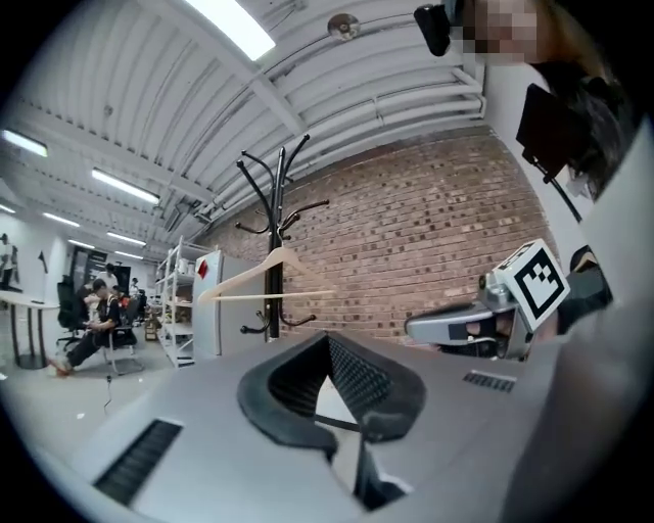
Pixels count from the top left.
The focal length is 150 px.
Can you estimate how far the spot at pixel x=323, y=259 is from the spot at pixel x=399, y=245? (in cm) 65.0cm
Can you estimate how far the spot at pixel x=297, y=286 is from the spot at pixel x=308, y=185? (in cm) 117.8cm
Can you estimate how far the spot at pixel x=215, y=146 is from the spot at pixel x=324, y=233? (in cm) 189.7cm
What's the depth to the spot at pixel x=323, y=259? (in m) 1.379m
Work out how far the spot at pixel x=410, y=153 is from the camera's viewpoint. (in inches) 47.5in
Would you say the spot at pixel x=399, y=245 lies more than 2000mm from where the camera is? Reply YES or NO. NO
